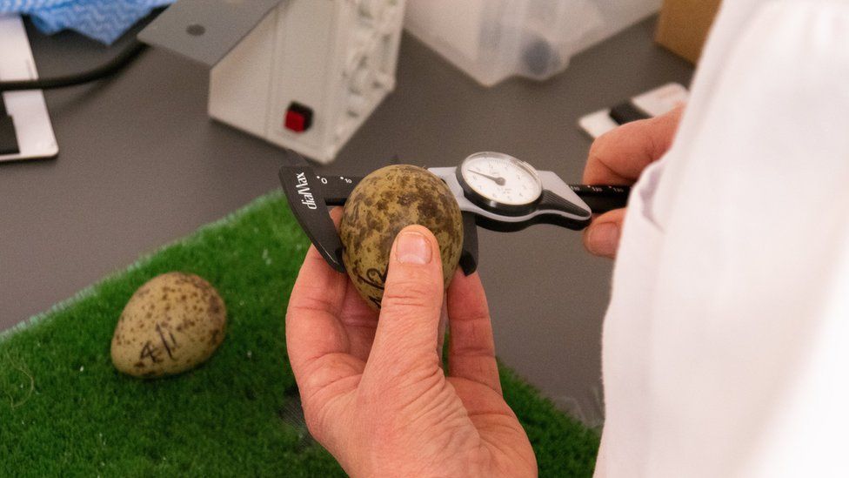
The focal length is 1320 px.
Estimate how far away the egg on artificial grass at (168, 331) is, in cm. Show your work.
Edges: (116, 325), (226, 325)
Physical size ≈ 4.8 cm
Size in the image = 226 - 116 = 110 px
Depth = focal length × physical size / size in the image = 1320 × 4.8 / 110 = 57.6 cm
